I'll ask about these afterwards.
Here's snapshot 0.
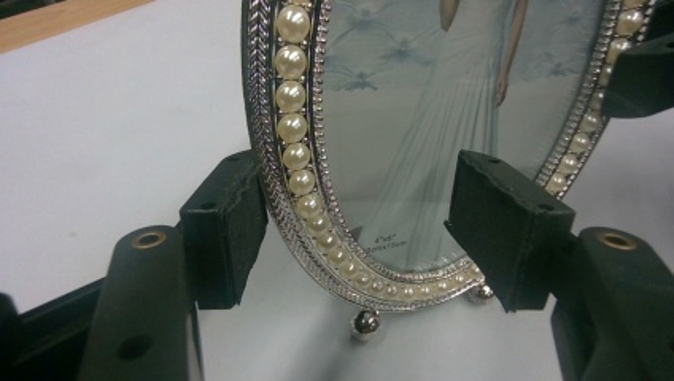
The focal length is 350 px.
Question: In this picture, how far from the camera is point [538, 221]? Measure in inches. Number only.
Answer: 2.8

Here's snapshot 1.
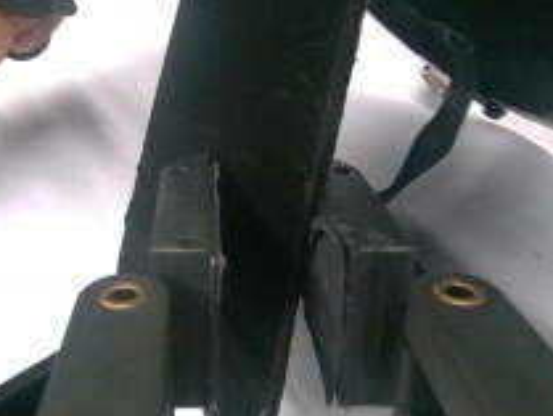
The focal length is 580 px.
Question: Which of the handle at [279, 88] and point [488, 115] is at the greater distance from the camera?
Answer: point [488, 115]

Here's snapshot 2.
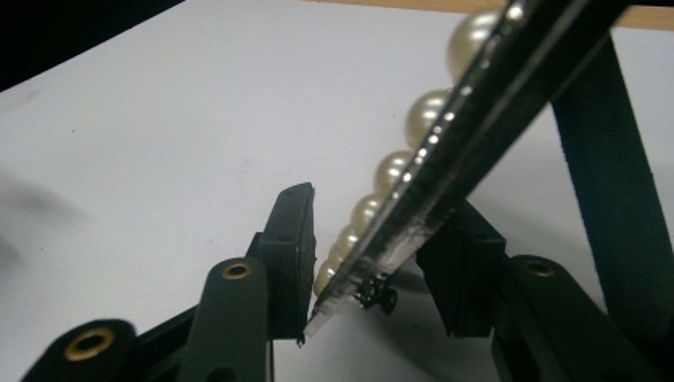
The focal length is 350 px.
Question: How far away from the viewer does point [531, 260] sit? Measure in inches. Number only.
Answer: 2.8

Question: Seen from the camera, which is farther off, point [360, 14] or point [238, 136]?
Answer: point [360, 14]

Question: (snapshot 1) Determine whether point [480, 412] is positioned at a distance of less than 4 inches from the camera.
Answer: Yes

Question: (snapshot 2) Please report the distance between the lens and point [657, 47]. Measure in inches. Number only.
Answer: 9.7

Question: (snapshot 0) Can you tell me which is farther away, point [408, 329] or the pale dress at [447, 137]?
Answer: point [408, 329]

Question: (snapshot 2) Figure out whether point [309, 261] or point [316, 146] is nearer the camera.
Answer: point [309, 261]

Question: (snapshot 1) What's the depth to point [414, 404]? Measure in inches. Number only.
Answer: 2.9

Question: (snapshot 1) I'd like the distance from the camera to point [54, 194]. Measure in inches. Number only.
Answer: 8.8

